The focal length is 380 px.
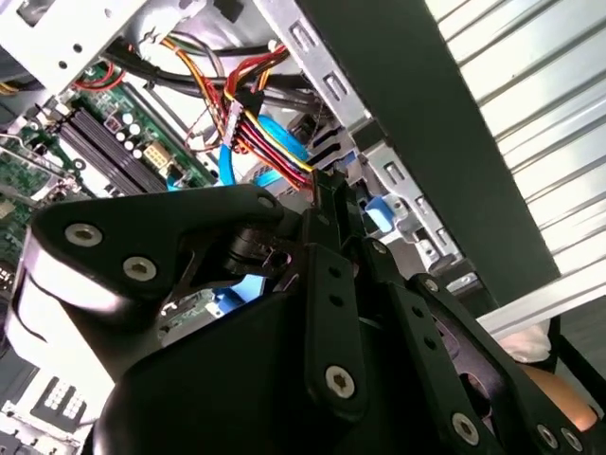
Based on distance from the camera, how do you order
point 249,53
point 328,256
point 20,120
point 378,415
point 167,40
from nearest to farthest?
point 378,415
point 328,256
point 167,40
point 249,53
point 20,120

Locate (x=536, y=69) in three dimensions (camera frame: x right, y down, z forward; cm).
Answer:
(19.5, -13.0, 30.8)

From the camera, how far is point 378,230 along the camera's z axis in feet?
0.672

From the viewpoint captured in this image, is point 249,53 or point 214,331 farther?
point 249,53

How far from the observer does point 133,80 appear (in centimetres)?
29.8

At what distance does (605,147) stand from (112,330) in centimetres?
42.8

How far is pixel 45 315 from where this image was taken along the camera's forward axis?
2.79 inches

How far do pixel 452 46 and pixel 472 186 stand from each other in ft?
0.610

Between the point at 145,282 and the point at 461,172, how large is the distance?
144mm

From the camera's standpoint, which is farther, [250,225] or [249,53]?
[249,53]

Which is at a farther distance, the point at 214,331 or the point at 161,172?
the point at 161,172

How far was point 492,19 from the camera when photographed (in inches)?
11.35

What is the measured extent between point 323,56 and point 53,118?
0.248m

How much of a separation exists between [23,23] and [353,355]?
172 mm

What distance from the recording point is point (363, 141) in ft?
0.536

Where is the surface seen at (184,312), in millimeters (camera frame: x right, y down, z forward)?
(-133, 98, 422)

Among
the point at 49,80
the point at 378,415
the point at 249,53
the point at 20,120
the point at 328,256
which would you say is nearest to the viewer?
the point at 378,415

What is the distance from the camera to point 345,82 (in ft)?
0.489

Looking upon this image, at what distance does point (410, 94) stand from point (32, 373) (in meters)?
0.422

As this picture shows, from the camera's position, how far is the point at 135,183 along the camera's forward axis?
1.108 feet

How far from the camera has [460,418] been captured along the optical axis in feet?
0.226

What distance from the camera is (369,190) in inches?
7.64

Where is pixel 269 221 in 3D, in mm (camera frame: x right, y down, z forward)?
(-10, -1, 112)
